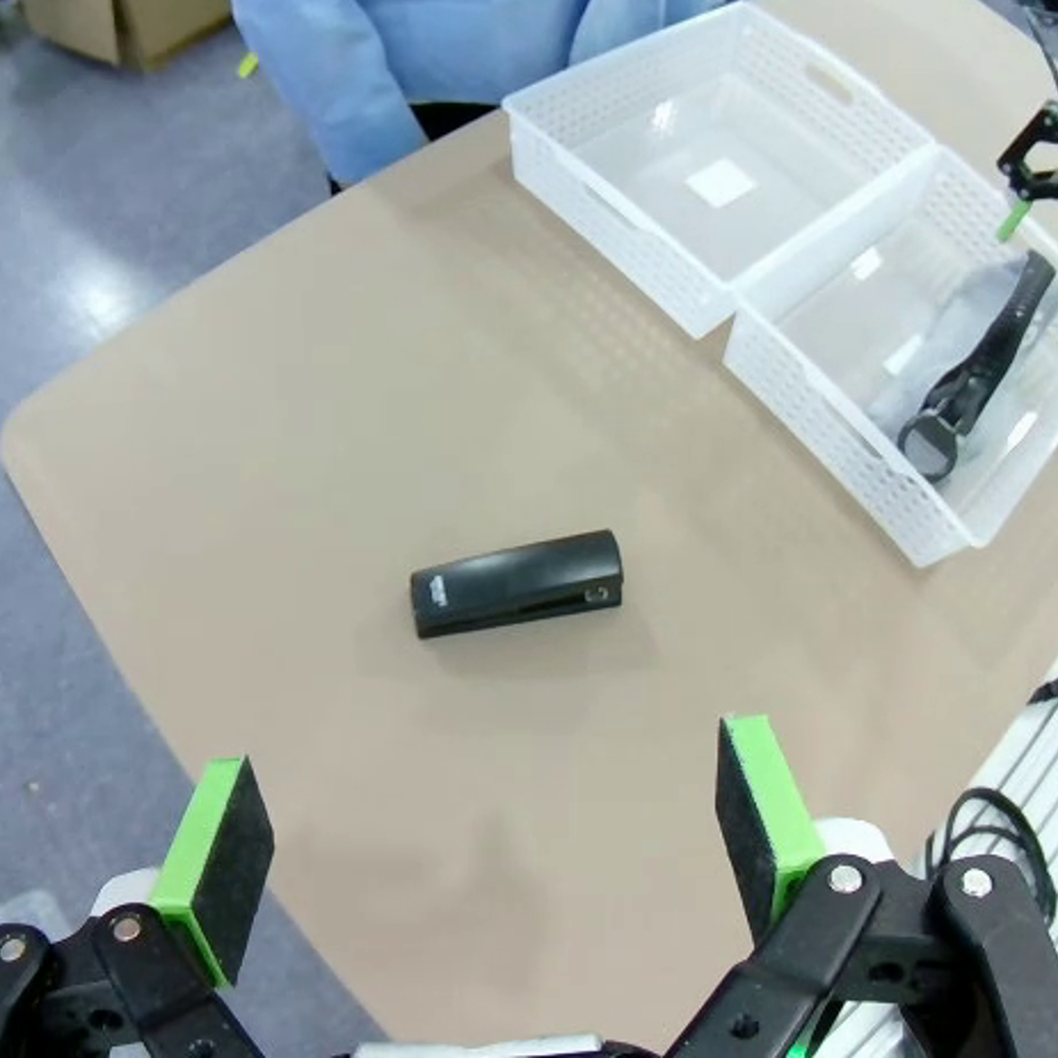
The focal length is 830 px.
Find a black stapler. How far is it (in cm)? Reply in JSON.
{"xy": [563, 576], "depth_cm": 43.2}
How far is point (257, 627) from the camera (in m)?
0.474
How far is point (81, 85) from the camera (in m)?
2.040
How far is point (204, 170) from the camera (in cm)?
185.9
